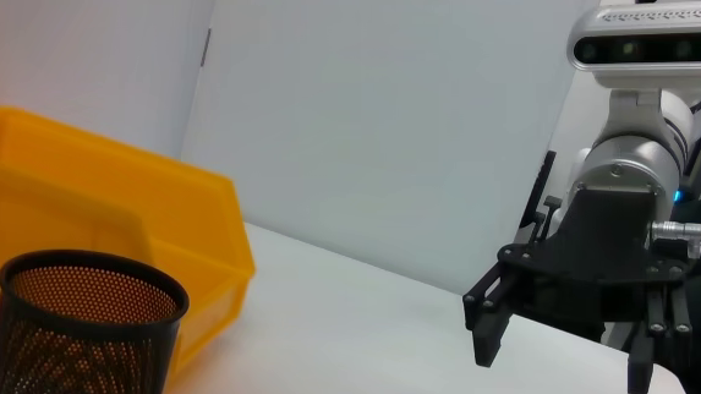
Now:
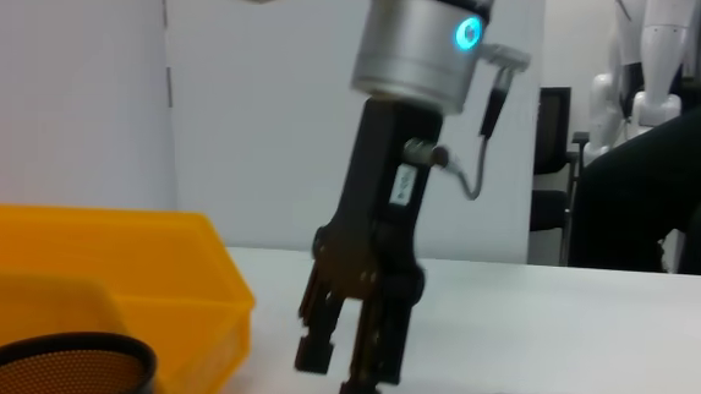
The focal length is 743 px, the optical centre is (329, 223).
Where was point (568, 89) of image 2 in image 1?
[554, 155]
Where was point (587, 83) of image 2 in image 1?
[573, 154]
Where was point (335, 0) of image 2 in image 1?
[386, 14]
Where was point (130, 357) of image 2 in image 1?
[158, 291]
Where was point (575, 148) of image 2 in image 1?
[544, 210]
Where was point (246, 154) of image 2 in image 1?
[260, 132]
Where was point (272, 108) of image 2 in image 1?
[297, 96]
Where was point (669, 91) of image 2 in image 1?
hidden
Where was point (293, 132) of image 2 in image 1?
[310, 124]
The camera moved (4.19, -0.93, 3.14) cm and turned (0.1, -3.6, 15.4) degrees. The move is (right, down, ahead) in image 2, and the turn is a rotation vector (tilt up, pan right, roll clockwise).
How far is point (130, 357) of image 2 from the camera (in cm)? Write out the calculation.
In image 1: (158, 291)
Lens distortion: small
Without the rotation = (158, 291) rotated by (-0.1, 3.6, -15.4) degrees = (230, 328)
Disparity in x = 230 - 130 = 100 px
Pixels from centre = 230 - 329 = -99 px
Depth = (focal length × move right - pixels from centre × move ahead) / disparity = (743 × 4.19 - (-99) × 3.14) / 100 = (3113.17 - (-310.86)) / 100 = 3424.03 / 100 = 34.2 cm
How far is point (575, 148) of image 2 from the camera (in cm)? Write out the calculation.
In image 1: (544, 210)
Lens distortion: small
Without the rotation = (544, 210) rotated by (-0.1, 3.6, -15.4) degrees = (584, 147)
Disparity in x = 584 - 575 = 9 px, too small to triangulate
Depth by eye ≈ 252.8 cm
